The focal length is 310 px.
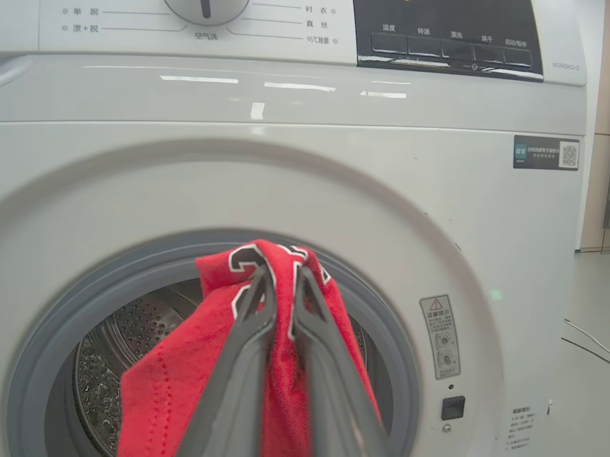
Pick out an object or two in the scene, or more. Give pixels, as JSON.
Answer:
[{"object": "red garment", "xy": [175, 388]}]

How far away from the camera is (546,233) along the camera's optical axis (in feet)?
0.82

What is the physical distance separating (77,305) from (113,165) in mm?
98

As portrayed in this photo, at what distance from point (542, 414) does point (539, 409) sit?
0.01 m

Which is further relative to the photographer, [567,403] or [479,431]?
[567,403]

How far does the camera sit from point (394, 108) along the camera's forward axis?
220mm

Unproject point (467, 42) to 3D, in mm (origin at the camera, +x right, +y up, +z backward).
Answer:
(117, 134, -229)

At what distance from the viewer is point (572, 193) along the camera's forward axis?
25.3cm

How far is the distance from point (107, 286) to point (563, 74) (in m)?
0.37

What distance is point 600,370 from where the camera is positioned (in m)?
1.10

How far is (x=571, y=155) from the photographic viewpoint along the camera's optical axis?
251 millimetres

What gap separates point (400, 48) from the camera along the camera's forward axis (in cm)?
21.8

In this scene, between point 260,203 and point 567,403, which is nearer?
point 260,203

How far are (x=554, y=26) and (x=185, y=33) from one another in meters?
0.28

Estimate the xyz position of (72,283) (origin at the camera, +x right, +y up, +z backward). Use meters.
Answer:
(-0.154, -0.036, -0.193)

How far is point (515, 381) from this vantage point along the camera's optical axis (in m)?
0.25

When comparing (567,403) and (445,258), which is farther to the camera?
(567,403)

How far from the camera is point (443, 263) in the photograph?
24.0cm
